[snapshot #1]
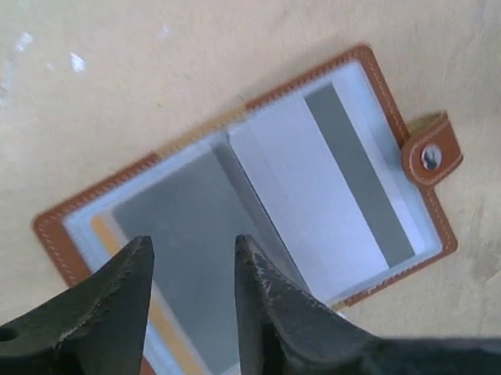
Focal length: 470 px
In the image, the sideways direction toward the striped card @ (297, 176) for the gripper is right.
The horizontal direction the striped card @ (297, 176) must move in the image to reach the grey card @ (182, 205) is left.
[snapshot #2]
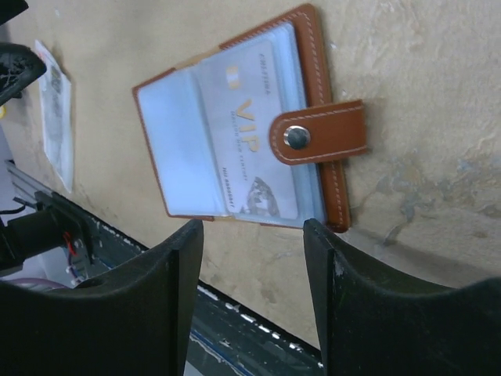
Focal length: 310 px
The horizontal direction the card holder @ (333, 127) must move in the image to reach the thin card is left.
